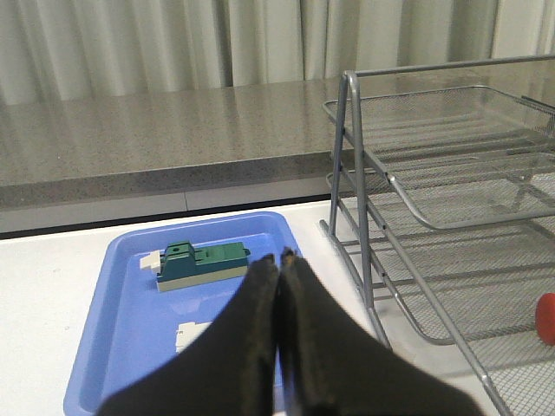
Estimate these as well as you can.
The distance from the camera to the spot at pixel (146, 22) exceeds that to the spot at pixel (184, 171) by 46 cm.
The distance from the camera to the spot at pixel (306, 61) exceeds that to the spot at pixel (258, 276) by 115 cm.
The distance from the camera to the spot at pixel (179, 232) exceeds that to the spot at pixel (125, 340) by 17 cm.
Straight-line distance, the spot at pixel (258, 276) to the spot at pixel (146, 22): 122 cm.
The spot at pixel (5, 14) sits 112 cm from the camera.
